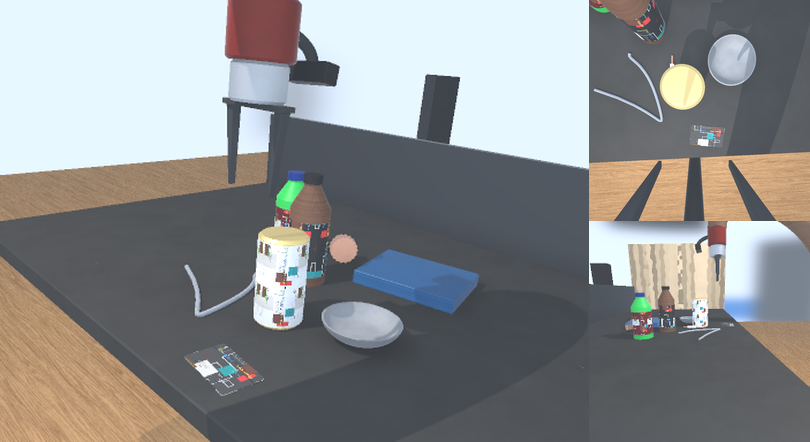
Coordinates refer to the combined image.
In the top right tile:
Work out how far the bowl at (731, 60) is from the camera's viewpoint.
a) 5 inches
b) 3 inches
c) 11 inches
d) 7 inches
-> c
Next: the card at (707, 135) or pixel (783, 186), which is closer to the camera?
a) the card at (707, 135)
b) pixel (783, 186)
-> a
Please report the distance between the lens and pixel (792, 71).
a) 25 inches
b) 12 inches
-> b
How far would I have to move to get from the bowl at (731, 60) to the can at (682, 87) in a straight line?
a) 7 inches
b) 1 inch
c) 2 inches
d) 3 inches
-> a
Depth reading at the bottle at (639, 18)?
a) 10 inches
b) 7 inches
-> b
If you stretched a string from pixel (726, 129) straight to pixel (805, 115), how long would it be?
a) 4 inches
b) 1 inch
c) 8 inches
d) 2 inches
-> c
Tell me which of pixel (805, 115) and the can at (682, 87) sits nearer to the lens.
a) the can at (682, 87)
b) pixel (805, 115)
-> a
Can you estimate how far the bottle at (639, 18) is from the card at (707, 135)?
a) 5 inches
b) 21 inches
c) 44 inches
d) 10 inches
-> d
